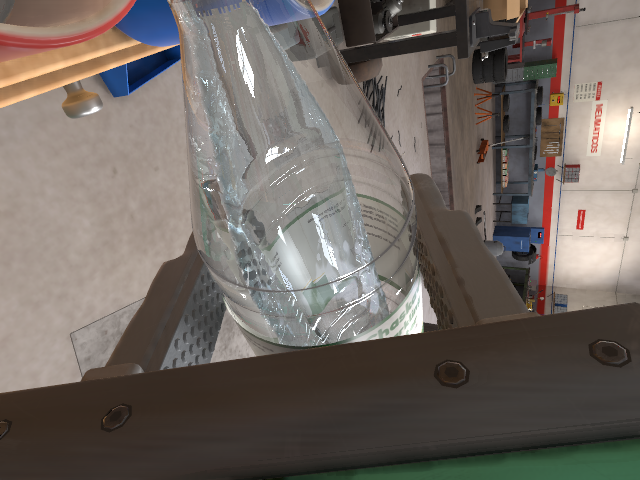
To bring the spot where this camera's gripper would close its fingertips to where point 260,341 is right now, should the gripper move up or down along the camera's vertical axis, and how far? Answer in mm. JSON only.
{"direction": "down", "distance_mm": 38}

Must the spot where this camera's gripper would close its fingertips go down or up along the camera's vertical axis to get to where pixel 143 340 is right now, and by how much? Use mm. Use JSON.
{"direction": "down", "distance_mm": 32}

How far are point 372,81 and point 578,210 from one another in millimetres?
9504

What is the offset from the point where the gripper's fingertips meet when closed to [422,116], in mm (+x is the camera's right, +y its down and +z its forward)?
(1140, -1364, 4458)

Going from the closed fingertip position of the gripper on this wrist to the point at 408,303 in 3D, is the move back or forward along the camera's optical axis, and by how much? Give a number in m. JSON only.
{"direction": "back", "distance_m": 0.032}

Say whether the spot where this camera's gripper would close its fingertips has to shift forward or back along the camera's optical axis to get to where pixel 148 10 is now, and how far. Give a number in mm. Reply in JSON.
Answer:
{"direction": "forward", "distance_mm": 25}

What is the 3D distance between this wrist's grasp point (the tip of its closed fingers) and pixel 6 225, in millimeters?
1312

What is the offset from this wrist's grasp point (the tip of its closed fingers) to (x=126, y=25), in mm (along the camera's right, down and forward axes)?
(-88, -90, 38)

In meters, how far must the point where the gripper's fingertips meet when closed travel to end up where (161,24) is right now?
0.116

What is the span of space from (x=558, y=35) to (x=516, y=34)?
8.593m

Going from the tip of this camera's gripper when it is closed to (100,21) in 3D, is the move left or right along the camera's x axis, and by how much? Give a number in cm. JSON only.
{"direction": "left", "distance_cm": 4.8}

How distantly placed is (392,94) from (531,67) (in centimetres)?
678.2

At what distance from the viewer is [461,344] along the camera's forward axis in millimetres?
62

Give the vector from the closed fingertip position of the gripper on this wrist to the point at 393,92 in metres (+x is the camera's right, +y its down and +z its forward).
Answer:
(0.666, -1.326, 3.601)

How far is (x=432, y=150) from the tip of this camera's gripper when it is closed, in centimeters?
616.5

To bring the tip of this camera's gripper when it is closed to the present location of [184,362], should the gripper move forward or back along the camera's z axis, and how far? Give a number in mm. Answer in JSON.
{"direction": "back", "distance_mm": 53}

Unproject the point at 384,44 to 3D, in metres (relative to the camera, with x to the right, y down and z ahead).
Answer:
(0.359, -1.087, 2.306)

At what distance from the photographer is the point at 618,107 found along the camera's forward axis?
349.89 inches

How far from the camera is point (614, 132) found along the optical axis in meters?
9.182

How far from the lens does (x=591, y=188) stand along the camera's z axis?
395.90 inches
